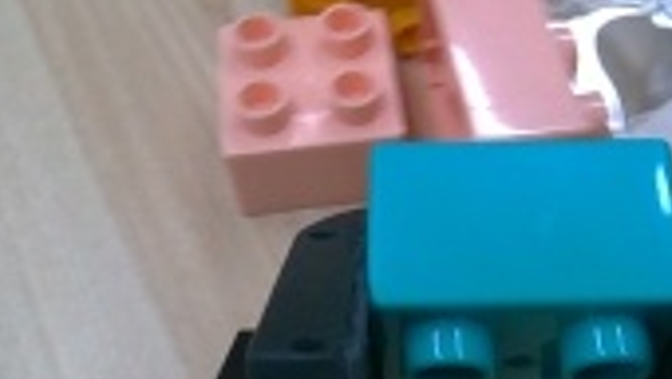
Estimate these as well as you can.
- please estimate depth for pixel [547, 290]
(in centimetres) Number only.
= 7.7
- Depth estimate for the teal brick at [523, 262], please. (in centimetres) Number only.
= 7.9
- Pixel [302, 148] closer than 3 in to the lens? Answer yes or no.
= No
